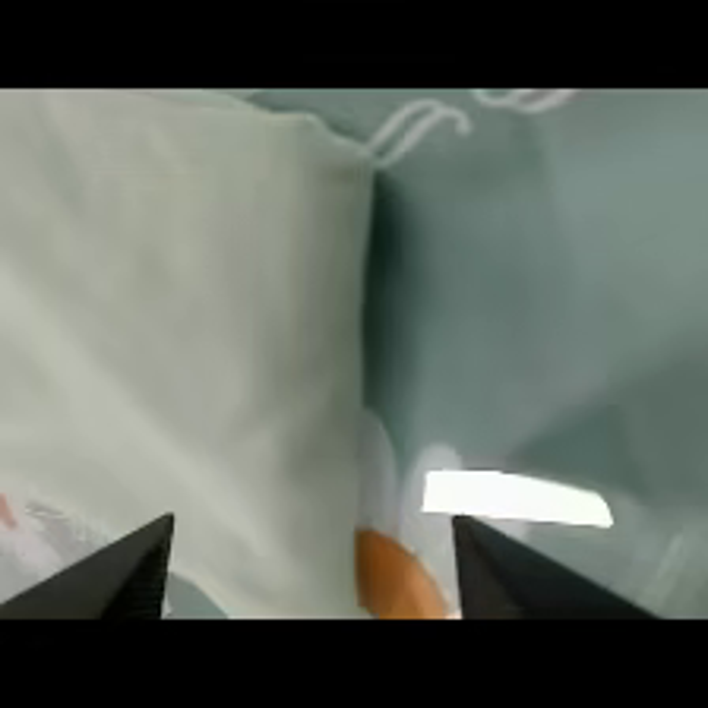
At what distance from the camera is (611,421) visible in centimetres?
15.5

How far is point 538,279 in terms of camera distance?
5.91 inches

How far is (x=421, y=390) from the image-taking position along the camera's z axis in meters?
0.19

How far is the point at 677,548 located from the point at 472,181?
0.301ft

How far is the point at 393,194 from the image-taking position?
0.16m

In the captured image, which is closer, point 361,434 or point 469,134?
point 469,134

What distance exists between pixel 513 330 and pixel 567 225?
0.090 feet

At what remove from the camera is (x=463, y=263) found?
16.1 cm

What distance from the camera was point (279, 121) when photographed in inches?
6.76

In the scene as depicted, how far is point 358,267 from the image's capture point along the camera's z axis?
7.11 inches

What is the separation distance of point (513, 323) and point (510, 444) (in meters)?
0.03

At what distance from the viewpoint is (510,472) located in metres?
0.18

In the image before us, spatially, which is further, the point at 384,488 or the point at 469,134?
the point at 384,488

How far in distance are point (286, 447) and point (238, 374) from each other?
0.091 feet

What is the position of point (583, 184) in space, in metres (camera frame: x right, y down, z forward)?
(0.051, -0.039, 0.135)

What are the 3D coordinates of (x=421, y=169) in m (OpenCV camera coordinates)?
(0.025, -0.048, 0.156)

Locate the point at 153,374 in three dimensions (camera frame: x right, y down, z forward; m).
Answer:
(-0.057, -0.007, 0.269)

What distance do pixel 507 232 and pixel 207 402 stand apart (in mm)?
130

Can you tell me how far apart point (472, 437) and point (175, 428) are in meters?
0.13

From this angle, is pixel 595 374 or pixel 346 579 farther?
pixel 346 579

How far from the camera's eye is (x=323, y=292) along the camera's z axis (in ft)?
0.63
